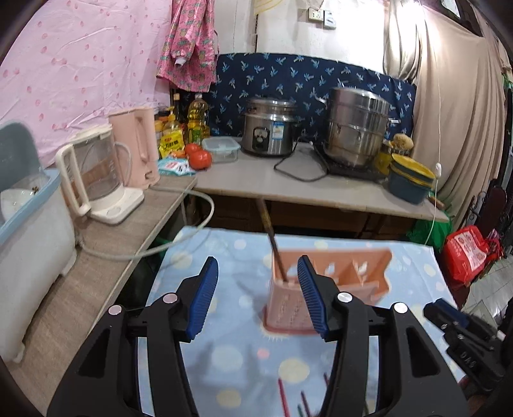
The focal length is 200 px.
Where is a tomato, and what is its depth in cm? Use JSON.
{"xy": [200, 159], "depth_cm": 69.3}
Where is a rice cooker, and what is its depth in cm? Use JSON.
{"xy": [271, 119], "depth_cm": 76.0}
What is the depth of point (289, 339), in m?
0.271
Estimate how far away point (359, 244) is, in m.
0.468
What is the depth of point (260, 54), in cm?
81.4
